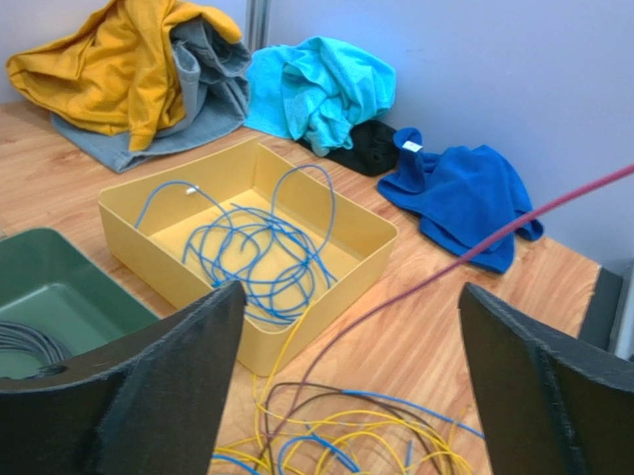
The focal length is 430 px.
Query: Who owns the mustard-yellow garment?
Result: The photo can't show who owns it.
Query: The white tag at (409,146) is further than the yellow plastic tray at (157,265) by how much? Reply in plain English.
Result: 21 cm.
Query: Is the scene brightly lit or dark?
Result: The scene is brightly lit, with the objects easy to see.
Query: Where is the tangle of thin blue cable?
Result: It is mostly inside the pale yellow tray.
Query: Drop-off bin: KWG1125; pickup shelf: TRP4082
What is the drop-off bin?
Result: The drop-off bin is KWG1125.
